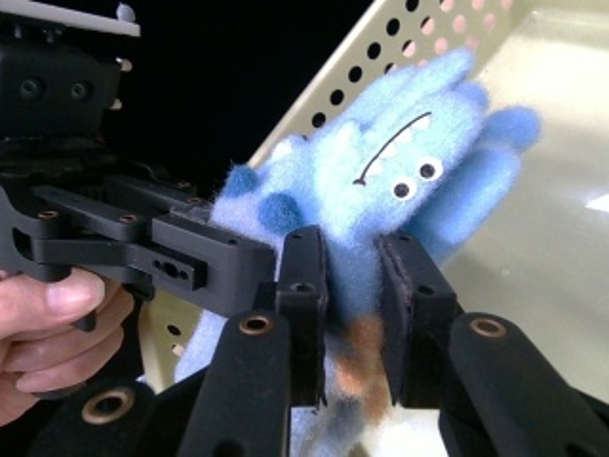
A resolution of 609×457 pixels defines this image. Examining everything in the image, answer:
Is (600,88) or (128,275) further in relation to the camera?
(600,88)

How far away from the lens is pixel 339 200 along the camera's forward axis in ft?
0.361

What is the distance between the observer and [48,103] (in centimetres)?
16.1

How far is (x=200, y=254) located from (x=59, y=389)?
0.419 ft

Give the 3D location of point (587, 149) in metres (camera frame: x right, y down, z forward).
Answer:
(0.130, -0.036, 0.189)

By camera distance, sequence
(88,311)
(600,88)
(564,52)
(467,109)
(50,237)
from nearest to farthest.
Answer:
(467,109) < (50,237) < (88,311) < (600,88) < (564,52)

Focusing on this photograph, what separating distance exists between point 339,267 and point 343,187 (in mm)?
28

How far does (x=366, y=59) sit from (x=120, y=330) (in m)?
0.185

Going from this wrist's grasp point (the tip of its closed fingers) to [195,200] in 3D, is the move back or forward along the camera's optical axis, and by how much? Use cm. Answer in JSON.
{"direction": "forward", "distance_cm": 4.5}

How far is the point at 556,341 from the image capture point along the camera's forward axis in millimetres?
166

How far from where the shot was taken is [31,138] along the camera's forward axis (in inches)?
6.36

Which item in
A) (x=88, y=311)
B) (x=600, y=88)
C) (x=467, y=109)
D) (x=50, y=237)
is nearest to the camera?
(x=467, y=109)

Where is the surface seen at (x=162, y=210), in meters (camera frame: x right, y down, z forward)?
(-0.055, -0.007, 0.159)

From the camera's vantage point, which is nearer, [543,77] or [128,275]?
[128,275]

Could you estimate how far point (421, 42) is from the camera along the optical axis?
222 mm

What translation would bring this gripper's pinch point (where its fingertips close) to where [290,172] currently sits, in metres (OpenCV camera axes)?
(-0.014, -0.024, 0.016)

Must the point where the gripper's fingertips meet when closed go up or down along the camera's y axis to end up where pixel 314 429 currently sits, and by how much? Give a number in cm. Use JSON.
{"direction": "down", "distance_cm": 4.9}

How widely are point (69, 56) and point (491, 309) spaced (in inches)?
8.17

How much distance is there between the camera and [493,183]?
0.108 metres

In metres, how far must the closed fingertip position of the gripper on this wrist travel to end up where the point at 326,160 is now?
0.028

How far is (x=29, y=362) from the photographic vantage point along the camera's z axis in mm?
176

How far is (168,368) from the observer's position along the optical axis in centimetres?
20.8

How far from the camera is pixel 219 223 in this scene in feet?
0.427

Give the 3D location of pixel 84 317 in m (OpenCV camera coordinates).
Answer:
(-0.081, 0.032, 0.151)

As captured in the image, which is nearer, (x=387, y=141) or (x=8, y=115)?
(x=387, y=141)

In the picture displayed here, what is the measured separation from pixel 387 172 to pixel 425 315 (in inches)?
1.32

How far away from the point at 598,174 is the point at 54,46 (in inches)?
9.17
